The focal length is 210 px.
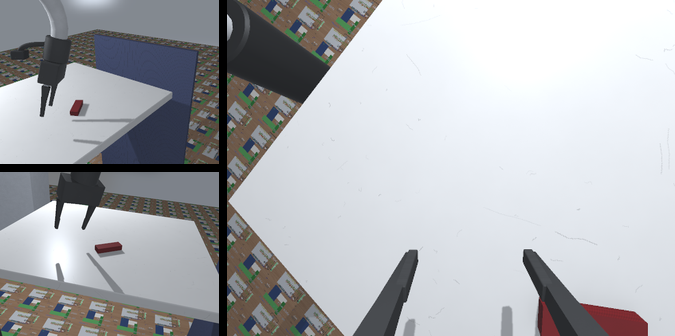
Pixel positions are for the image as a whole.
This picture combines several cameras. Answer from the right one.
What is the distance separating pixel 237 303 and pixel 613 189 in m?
2.079

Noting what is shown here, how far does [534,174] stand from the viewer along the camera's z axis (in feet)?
0.672

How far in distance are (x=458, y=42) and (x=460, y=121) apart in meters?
0.089

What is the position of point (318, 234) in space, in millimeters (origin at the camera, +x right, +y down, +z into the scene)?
(-155, 79, 248)

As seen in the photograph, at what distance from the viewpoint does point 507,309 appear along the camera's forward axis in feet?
0.659

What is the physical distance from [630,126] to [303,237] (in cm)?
37.1

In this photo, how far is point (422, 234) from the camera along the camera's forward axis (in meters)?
0.223

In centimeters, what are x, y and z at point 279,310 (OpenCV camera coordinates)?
(-104.0, 87.1, 129.0)

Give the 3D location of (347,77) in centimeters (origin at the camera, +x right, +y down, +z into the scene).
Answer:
(-12.4, -10.9, 25.5)

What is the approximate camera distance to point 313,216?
25.1 cm

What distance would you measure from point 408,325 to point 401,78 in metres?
0.272

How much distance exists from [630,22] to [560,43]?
0.066 metres

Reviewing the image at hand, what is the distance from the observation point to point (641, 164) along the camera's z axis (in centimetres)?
18.6

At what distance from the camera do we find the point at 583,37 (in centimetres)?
20.5

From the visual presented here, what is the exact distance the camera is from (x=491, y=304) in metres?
0.204

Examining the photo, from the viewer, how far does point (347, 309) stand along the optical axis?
0.234m

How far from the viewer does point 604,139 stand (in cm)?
19.4
